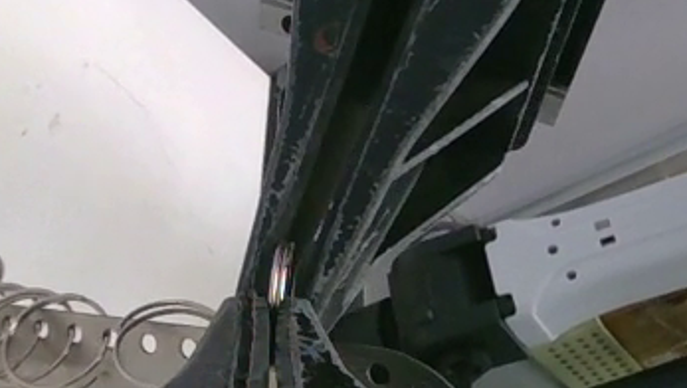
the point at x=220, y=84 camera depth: 64.4 centimetres
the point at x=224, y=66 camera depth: 66.4 centimetres
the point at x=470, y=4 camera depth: 16.0 centimetres
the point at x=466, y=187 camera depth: 20.0 centimetres
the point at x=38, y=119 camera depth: 46.7 centimetres
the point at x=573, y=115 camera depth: 81.5 centimetres
